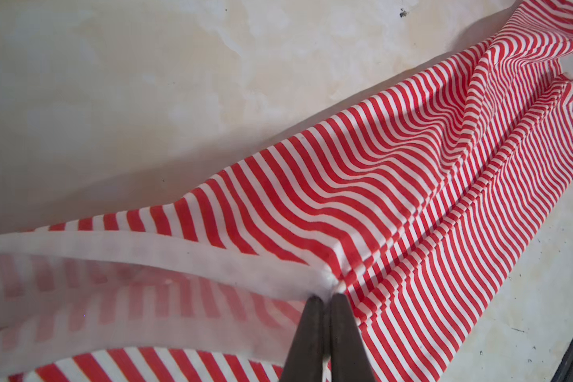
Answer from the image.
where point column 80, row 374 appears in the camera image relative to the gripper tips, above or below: below
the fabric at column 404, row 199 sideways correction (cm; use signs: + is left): -5.4
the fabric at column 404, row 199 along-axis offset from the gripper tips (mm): 85
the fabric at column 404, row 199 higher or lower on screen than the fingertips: higher
